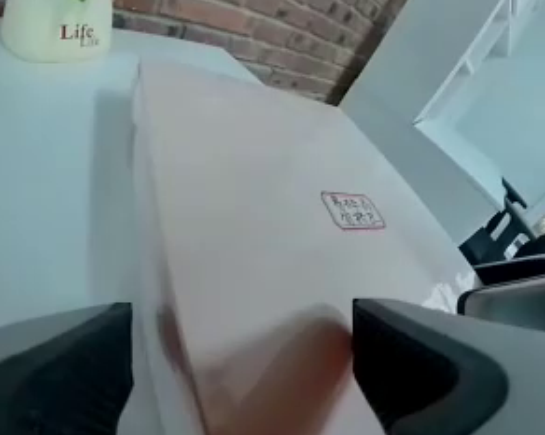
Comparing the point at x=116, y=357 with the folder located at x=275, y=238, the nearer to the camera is the point at x=116, y=357.
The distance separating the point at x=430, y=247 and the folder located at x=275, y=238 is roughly 0.112 m.
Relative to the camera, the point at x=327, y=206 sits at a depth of 0.148 m.
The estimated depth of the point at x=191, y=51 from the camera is 0.400 m.
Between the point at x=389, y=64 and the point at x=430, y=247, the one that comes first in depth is the point at x=430, y=247.
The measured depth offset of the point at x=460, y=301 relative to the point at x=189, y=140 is 0.024 m.
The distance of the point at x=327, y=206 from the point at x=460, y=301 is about 0.100 m.
